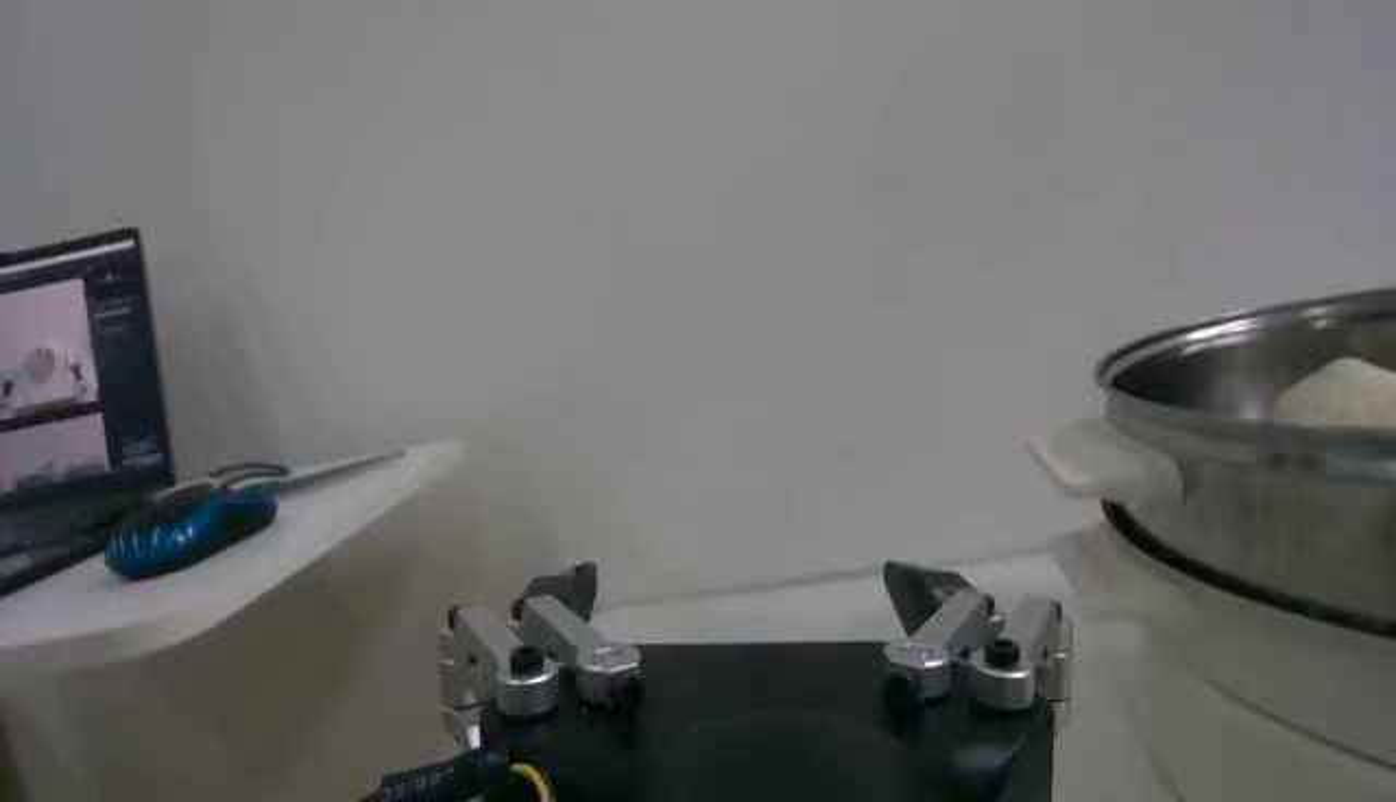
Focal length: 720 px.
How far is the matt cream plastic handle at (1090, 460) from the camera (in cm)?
30.9
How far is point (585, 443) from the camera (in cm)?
72.5
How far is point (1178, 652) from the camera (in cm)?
32.2
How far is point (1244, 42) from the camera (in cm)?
56.7
